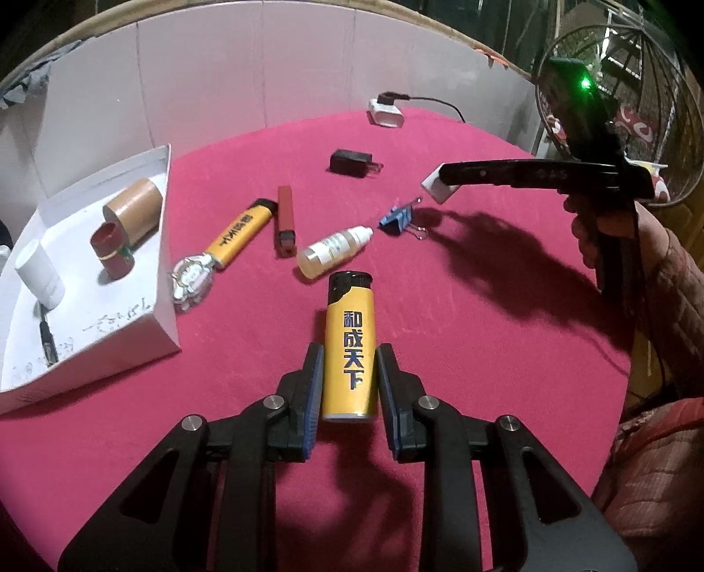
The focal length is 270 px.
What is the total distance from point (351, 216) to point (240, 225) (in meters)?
0.096

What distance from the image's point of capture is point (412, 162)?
0.328 meters

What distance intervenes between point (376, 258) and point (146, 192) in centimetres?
20.7

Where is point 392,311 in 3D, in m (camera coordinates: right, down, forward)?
(0.028, 0.015, 0.173)

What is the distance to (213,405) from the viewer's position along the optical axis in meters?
0.123

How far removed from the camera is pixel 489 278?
0.198 m

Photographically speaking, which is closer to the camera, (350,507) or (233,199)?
(350,507)

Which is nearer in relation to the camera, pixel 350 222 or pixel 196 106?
pixel 350 222

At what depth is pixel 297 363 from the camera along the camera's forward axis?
0.476 ft

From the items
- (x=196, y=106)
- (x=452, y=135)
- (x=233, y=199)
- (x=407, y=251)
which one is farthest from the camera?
(x=452, y=135)

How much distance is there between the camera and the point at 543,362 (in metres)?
0.150

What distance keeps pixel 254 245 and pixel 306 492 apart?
0.570ft

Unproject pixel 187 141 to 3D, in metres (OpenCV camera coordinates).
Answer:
(-0.248, -0.226, 0.320)

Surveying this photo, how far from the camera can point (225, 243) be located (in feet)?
0.610

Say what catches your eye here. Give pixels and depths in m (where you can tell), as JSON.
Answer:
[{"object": "wire fan guard", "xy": [616, 88]}, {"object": "white box", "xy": [165, 264]}, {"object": "pink tablecloth", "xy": [484, 352], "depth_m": 0.156}, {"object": "red lighter", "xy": [285, 220], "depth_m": 0.199}, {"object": "black plug", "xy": [354, 163], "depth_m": 0.276}, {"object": "brown tube", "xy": [132, 209], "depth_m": 0.167}]

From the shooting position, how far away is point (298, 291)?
17.8 cm

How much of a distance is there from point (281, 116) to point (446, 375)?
18.54 inches

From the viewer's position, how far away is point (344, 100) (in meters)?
0.458
